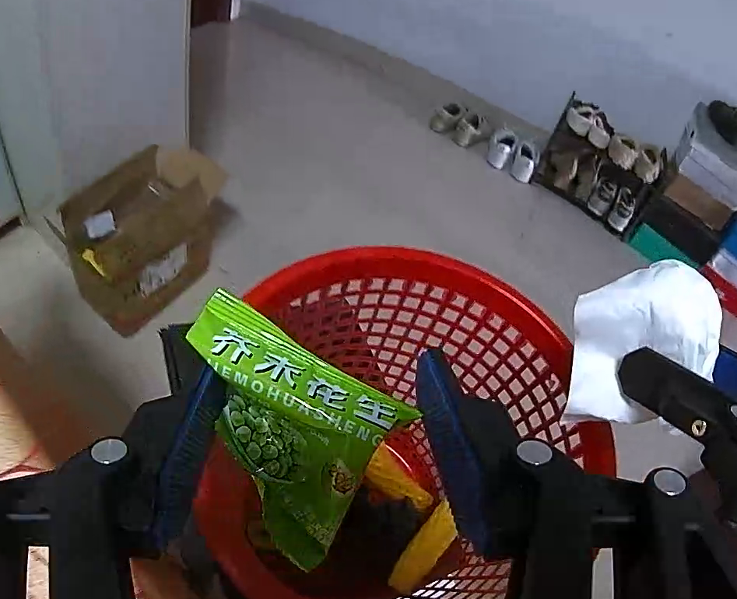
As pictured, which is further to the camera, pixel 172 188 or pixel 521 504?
pixel 172 188

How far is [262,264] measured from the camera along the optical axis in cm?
107.6

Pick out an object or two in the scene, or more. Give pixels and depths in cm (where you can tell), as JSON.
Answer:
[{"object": "red mesh basket", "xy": [474, 303]}, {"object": "green snack packet", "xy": [310, 428], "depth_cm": 10.7}, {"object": "tissue", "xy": [645, 342], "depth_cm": 14.4}, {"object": "shoe rack", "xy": [598, 171], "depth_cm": 138.3}, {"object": "open cardboard box", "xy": [139, 233], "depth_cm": 77.2}]

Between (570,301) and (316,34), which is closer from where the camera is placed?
(570,301)

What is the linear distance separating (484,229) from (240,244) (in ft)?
2.210

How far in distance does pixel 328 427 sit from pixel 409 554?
0.198 meters

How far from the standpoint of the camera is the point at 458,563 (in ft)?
0.867

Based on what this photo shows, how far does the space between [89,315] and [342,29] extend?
152.3 cm

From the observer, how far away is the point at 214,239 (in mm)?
1084

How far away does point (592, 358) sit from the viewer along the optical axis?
15.6 centimetres

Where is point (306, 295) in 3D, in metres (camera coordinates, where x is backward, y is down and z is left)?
(-0.242, -0.002, 0.031)

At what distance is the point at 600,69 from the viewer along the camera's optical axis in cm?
136.0

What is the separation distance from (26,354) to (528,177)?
1.508 m

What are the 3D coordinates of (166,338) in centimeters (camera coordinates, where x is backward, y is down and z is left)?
(-39.1, 3.7, 17.4)

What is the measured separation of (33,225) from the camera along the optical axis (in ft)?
3.080

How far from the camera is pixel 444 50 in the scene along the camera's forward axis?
1.610 metres

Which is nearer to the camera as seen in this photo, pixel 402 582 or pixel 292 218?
pixel 402 582

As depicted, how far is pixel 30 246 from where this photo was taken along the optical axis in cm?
92.3
